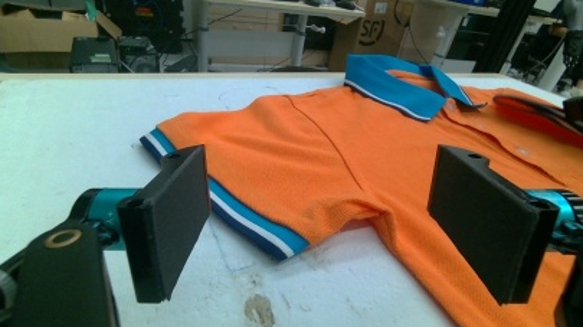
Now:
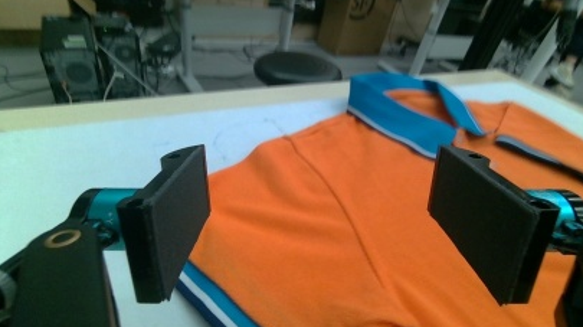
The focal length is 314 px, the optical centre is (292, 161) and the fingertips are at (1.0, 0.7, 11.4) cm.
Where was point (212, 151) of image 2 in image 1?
[217, 104]
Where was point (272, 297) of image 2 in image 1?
[261, 191]
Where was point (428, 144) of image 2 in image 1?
[419, 108]
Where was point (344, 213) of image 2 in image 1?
[334, 147]
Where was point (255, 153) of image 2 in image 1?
[255, 103]
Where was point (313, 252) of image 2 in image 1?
[301, 168]
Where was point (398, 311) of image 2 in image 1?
[374, 201]
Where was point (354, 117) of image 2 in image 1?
[350, 87]
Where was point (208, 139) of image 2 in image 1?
[213, 95]
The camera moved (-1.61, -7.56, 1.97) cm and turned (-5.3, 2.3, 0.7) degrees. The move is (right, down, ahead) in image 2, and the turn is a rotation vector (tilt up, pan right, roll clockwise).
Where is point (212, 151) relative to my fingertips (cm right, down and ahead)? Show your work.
In image 1: (217, 104)
Lens distortion: small
Corrected for the turn = (217, 104) rotated by (5.3, -2.3, -0.7) degrees = (201, 74)
Disparity in y = 74 - 151 = -77 px
Pixels from centre = 74 - 161 = -87 px
Depth = (focal length * move down - pixels from centre * move ahead) / disparity = (314 * (-7.56) - (-87) * 1.97) / (-77) = (-2373.84 - (-171.39)) / (-77) = -2202.45 / (-77) = 28.6 cm
Right of the camera = (x - centre x) * depth / focal length = (212 - 292) * 28.6 / 314 = -7.3 cm
Down from the camera = (y - centre y) * depth / focal length = (151 - 161) * 28.6 / 314 = -0.9 cm
Offset = (right, down, depth) - fingertips = (-7.3, -0.9, 28.6) - (1.0, 0.7, 11.4) = (-8.3, -1.6, 17.2) cm
Between the fingers? no
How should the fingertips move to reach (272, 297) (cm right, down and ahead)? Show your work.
In image 1: (261, 191)
Lens distortion: small
Corrected for the turn = (261, 191) rotated by (5.3, -2.3, -0.7) degrees = (249, 162)
Disparity in y = 162 - 297 = -135 px
Pixels from centre = 162 - 161 = 1 px
Depth = (focal length * move down - pixels from centre * move ahead) / disparity = (314 * (-7.56) - 1 * 1.97) / (-135) = (-2373.84 - 1.97) / (-135) = -2375.81 / (-135) = 17.6 cm
Right of the camera = (x - centre x) * depth / focal length = (272 - 292) * 17.6 / 314 = -1.1 cm
Down from the camera = (y - centre y) * depth / focal length = (297 - 161) * 17.6 / 314 = 7.6 cm
Offset = (right, down, depth) - fingertips = (-1.1, 7.6, 17.6) - (1.0, 0.7, 11.4) = (-2.1, 6.9, 6.2) cm
Between the fingers? no
